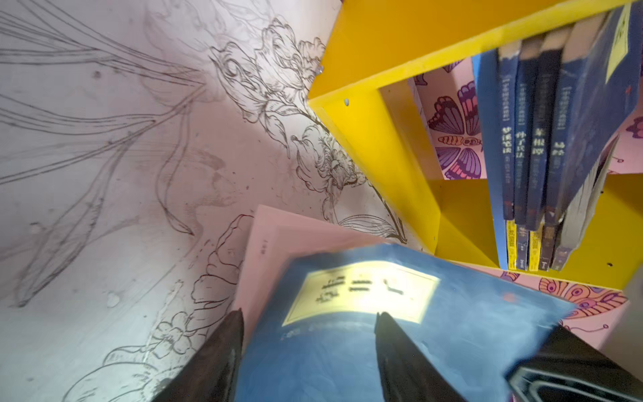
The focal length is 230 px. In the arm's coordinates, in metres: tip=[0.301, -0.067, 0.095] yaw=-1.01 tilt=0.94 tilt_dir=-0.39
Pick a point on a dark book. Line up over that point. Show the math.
Dark book: pixel (530, 51)
Spot straight below the gripper: (208, 280)
Gap right in the picture ~ 0.100 m
Gap up in the picture ~ 0.125 m
Picture right, in the arm's axes = (cos(yaw), sin(yaw)) = (cos(-1.01), sin(-1.01)) = (0.532, -0.847)
Picture up, in the arm's axes = (-sin(yaw), cos(yaw)) = (0.847, 0.532)
Move = gap right * picture right + gap up * picture up = 0.100 * (0.532, -0.847) + 0.125 * (0.847, 0.532) = (0.159, -0.018) m
New position = tip + move = (0.301, -0.067) + (0.159, -0.018) = (0.460, -0.085) m
Distance to move = sqrt(0.159**2 + (-0.018)**2) = 0.160 m
Lined up before moving (within 0.02 m)? 0.160 >= 0.02, so no
